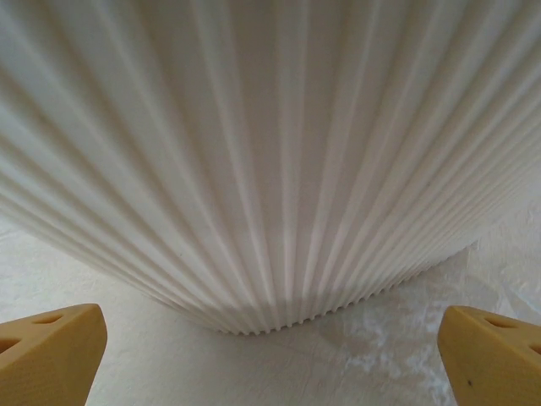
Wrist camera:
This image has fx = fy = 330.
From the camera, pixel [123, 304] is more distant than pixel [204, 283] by 6.3 cm.
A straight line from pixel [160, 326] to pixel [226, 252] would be 9.3 cm long.
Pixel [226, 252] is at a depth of 8.1 cm.
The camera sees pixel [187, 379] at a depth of 14.0 cm.
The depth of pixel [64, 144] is 5.1 cm.
